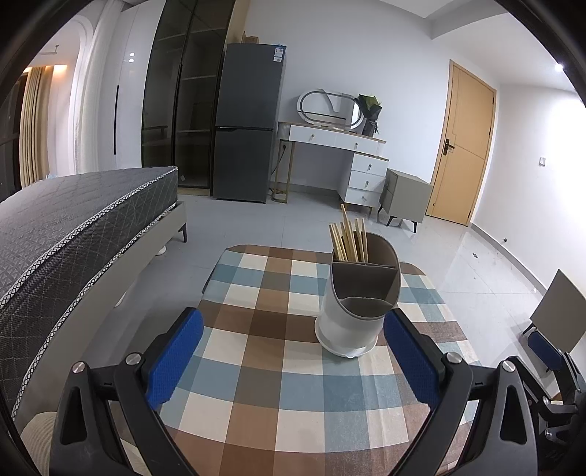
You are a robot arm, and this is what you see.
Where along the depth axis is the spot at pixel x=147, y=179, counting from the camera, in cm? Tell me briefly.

78.8 centimeters, roughly.

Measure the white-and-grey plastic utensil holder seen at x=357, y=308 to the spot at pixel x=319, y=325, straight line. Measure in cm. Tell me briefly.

Roughly 8.0 centimeters.

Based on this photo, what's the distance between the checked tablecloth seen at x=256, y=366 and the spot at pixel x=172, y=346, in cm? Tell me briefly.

Straight line: 26.5 centimeters.

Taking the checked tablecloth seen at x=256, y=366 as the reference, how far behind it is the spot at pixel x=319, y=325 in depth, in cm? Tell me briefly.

4.8 centimeters.

